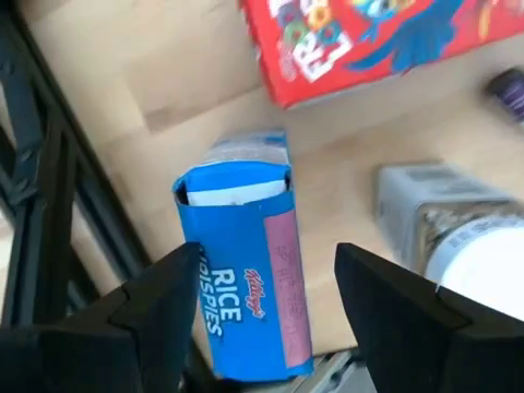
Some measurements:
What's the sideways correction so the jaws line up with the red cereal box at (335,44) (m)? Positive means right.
0.036
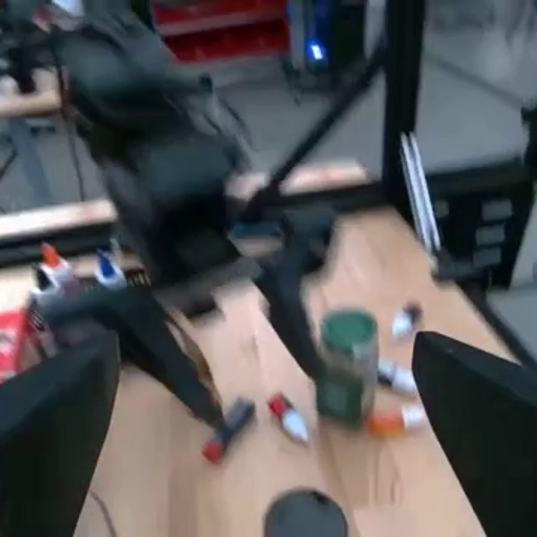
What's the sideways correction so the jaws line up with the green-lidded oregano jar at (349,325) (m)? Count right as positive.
0.086
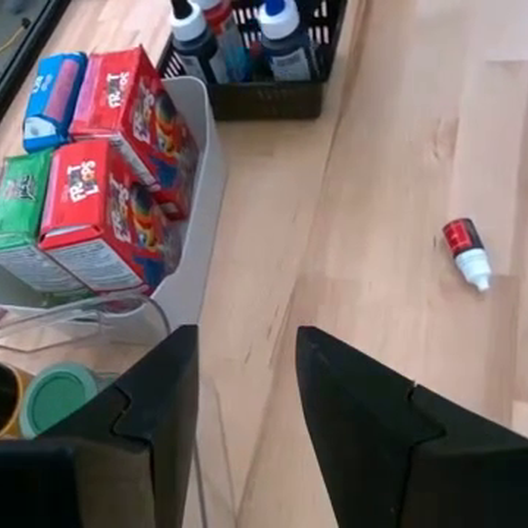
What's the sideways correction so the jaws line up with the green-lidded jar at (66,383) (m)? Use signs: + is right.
-0.081
